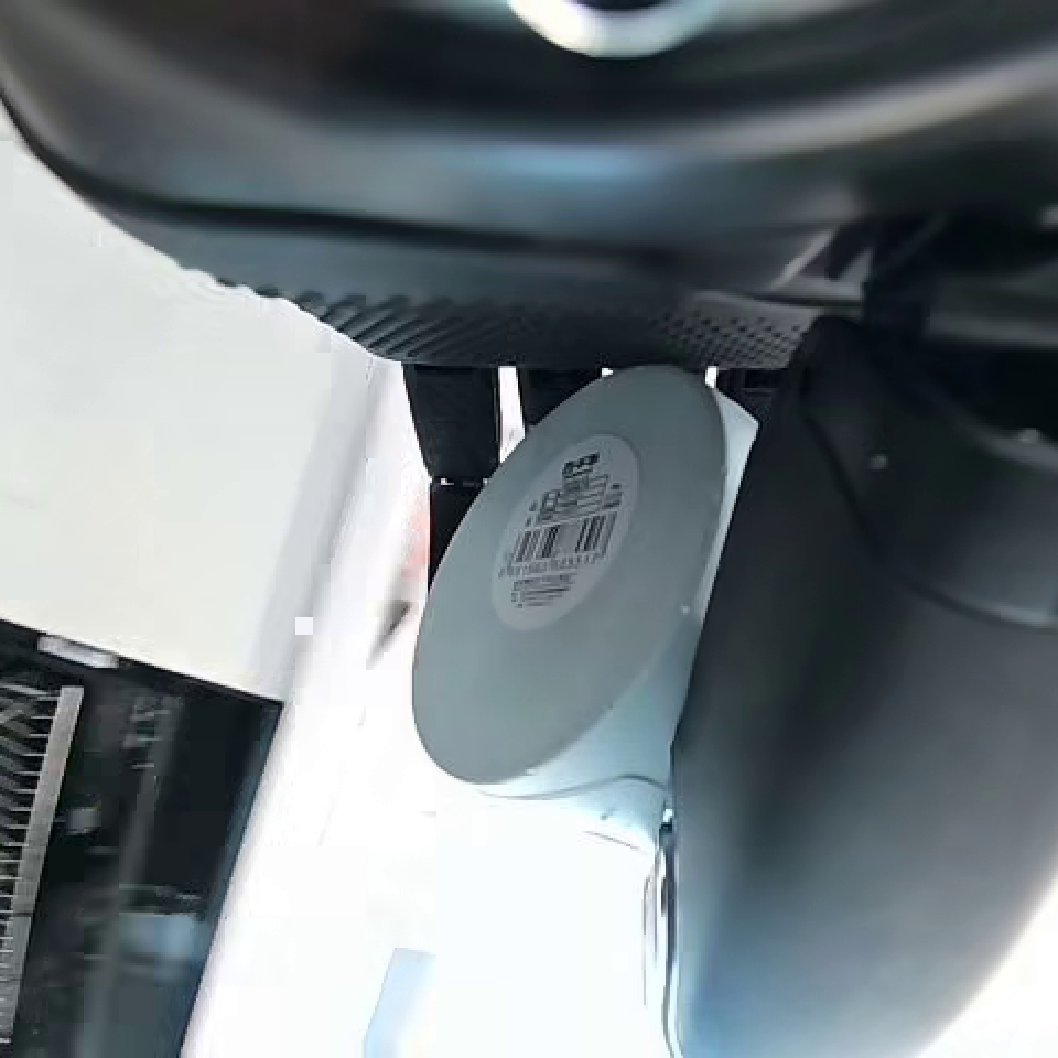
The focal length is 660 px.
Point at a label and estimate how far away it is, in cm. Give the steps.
Pixel: (565, 534)
Edge pixels: (517, 629), (614, 436)
Span in pixels = √((614 - 517)² + (629 - 436)²) = 216 px
Actual span ≈ 3.3 cm
Depth = focal length · actual span / span in pixels = 660 · 3.3 / 216 = 10.1 cm
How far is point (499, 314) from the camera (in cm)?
9.1
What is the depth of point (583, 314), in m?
0.091
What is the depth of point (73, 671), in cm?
64.7
